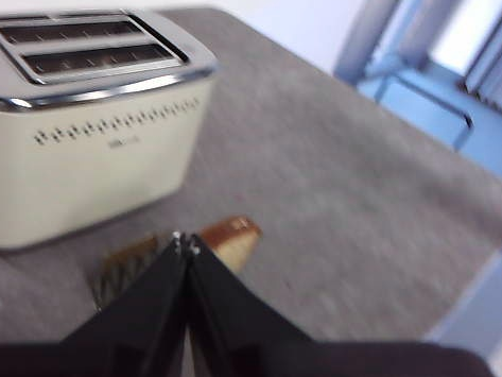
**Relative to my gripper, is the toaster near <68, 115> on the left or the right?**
left

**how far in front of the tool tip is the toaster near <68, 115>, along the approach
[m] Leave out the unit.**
0.243

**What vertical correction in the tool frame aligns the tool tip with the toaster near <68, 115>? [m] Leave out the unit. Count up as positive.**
-0.031

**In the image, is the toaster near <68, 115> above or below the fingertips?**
above

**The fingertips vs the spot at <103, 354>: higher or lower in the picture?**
higher

